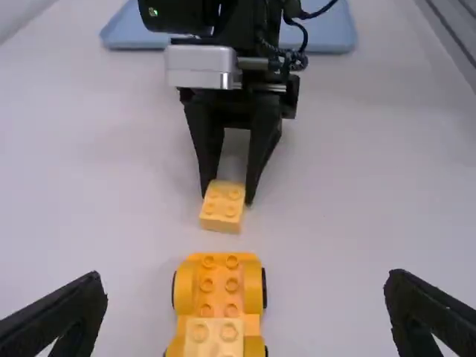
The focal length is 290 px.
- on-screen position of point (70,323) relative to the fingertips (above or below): below
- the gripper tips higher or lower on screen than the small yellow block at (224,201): lower
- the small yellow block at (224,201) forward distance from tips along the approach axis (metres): 0.133
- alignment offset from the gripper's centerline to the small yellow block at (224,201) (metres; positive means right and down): (-0.017, 0.045)
